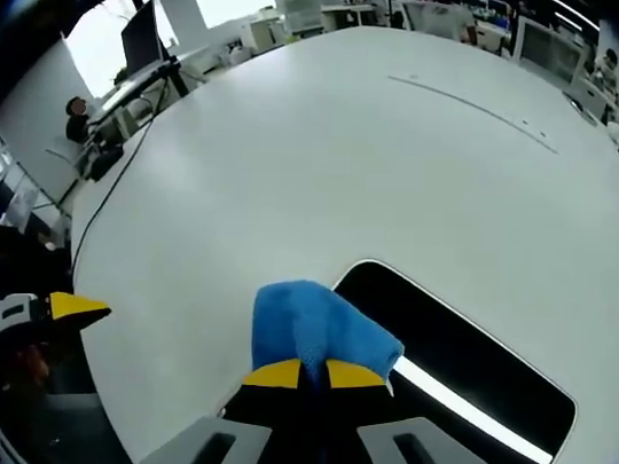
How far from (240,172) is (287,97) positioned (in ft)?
0.579

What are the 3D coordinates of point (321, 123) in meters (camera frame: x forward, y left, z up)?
(0.272, -0.015, 0.132)

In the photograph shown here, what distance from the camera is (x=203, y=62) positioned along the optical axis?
3502mm

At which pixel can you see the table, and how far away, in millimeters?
(357,156), 226 millimeters

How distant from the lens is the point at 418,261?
0.155 meters

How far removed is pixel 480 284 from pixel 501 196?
0.322ft

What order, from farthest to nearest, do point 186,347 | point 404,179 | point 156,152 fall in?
point 156,152
point 404,179
point 186,347

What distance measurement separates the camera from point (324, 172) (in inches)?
8.67

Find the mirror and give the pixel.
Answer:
[471, 374]

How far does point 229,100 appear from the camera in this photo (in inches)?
15.37

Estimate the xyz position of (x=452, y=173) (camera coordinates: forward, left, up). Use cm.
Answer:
(19.5, -13.3, 5.7)

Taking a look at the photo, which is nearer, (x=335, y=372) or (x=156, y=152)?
(x=335, y=372)

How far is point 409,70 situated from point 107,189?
60.6 cm

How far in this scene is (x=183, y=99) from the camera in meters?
0.498

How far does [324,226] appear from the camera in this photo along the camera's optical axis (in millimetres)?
186

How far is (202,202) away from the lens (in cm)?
23.3

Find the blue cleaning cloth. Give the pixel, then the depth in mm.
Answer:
(311, 325), 112 mm

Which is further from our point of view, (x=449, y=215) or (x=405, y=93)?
(x=405, y=93)

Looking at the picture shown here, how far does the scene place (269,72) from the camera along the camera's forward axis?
0.446 meters

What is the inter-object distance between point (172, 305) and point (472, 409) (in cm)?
23.2
